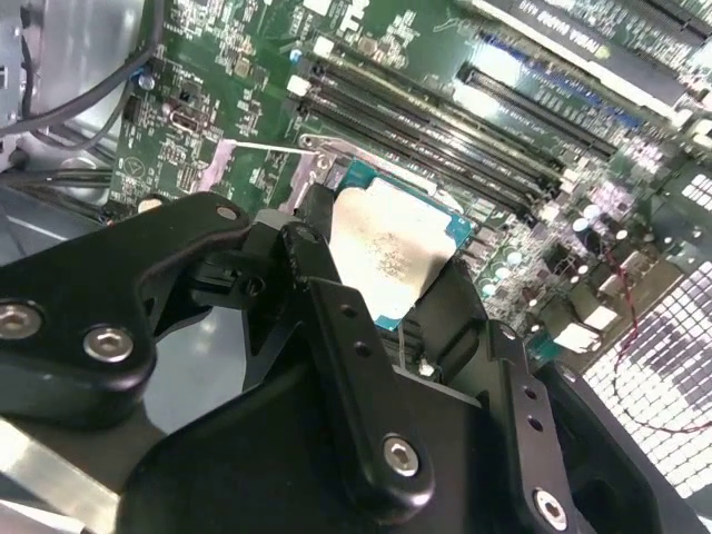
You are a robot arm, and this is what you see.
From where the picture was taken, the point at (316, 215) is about one hundred twenty-nine millimetres away.
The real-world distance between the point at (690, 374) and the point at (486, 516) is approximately three hundred fifteen millimetres.
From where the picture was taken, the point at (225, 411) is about sixty-six millimetres away.
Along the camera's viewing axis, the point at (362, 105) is two hundred twenty-seven millimetres out.
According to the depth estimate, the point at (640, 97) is one hundred fifty-six millimetres from the camera.
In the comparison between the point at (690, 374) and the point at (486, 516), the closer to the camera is the point at (486, 516).
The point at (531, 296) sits two hundred eighty millimetres from the camera.
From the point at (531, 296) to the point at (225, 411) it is two hundred fifty-two millimetres.
